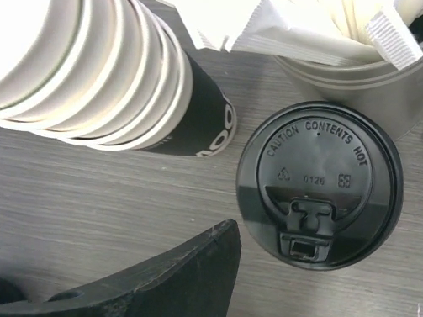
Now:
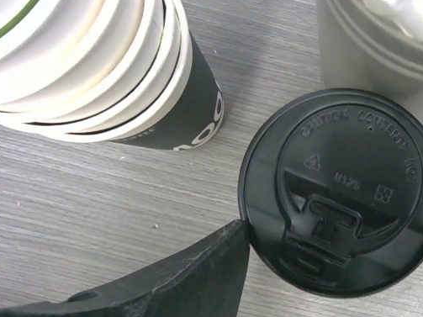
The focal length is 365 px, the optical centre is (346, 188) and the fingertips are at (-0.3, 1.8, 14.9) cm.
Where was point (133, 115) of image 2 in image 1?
[148, 127]
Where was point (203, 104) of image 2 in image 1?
[213, 116]
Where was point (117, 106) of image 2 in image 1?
[134, 121]
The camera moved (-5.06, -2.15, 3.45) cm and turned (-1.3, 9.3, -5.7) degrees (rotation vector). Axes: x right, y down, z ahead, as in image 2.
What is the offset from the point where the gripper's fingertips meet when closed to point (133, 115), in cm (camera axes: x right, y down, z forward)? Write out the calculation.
Same point in image 1: (148, 127)
Lens distortion: small
Corrected for the turn = (148, 127) rotated by (1.3, -9.3, 5.7) degrees = (71, 86)
Disparity in x = 71 - 133 = -62 px
Pixels from centre = 71 - 346 = -275 px
Depth = (focal length * move right - pixels from centre * move ahead) / disparity = (365 * (-5.06) - (-275) * 3.45) / (-62) = (-1846.9 - (-948.75)) / (-62) = -898.15 / (-62) = 14.5 cm
Right of the camera = (x - centre x) * depth / focal length = (133 - 346) * 14.5 / 365 = -8.5 cm
Down from the camera = (y - centre y) * depth / focal length = (115 - 188) * 14.5 / 365 = -2.9 cm
Offset = (right, down, depth) - fingertips = (-8.5, -2.9, 14.5) - (-0.3, 1.8, 14.9) = (-8.2, -4.7, -0.4) cm
Would the fingertips close on that exact spot? no
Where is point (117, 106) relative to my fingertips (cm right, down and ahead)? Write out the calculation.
Same point in image 1: (134, 121)
Lens distortion: small
Corrected for the turn = (134, 121) rotated by (1.3, -9.3, 5.7) degrees = (54, 77)
Disparity in x = 54 - 117 = -63 px
Pixels from centre = 54 - 346 = -292 px
Depth = (focal length * move right - pixels from centre * move ahead) / disparity = (365 * (-5.06) - (-292) * 3.45) / (-63) = (-1846.9 - (-1007.4)) / (-63) = -839.5 / (-63) = 13.3 cm
Right of the camera = (x - centre x) * depth / focal length = (117 - 346) * 13.3 / 365 = -8.3 cm
Down from the camera = (y - centre y) * depth / focal length = (106 - 188) * 13.3 / 365 = -3.0 cm
Offset = (right, down, depth) - fingertips = (-8.3, -3.0, 13.3) - (-0.3, 1.8, 14.9) = (-8.0, -4.8, -1.6) cm
Would the fingertips close on that exact spot? no
